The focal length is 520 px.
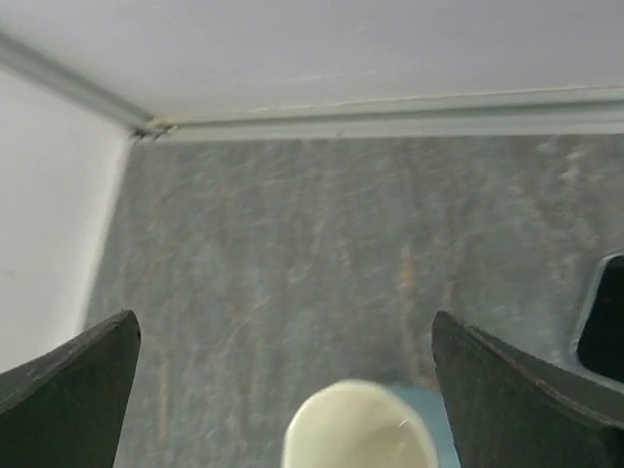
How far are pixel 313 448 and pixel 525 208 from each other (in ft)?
0.66

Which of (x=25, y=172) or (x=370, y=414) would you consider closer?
(x=370, y=414)

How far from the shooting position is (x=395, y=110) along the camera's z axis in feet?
1.38

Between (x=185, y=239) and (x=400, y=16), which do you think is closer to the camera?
(x=400, y=16)

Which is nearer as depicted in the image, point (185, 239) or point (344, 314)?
point (344, 314)

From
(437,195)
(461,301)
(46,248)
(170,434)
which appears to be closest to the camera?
(461,301)

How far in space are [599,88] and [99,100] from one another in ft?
1.62

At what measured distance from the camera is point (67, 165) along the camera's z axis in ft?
1.89

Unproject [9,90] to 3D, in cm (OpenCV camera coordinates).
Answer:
(-31.0, -14.8, 51.8)

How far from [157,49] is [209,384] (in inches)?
11.70

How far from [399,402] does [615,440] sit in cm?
17.8

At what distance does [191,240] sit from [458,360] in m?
0.41

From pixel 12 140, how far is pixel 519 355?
560 millimetres

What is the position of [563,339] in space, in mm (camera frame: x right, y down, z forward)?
(150, 63, 309)

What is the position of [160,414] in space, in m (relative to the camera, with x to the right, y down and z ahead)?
(-0.142, 0.169, 0.471)

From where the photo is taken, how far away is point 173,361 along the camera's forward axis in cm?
47.8

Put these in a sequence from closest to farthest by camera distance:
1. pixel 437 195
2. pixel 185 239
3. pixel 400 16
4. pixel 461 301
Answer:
pixel 400 16, pixel 461 301, pixel 437 195, pixel 185 239

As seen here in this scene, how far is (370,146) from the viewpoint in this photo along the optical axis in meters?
0.42

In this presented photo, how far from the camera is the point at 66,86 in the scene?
0.55 meters

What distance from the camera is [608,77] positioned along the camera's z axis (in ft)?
1.10

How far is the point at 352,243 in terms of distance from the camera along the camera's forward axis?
404 mm

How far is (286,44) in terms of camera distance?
39.2cm

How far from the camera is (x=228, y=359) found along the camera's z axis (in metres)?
0.44
